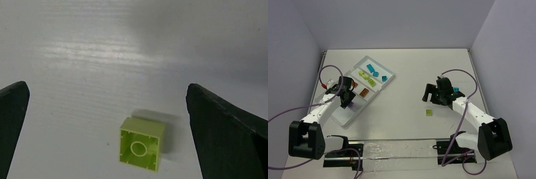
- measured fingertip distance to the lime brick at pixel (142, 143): 8.2cm
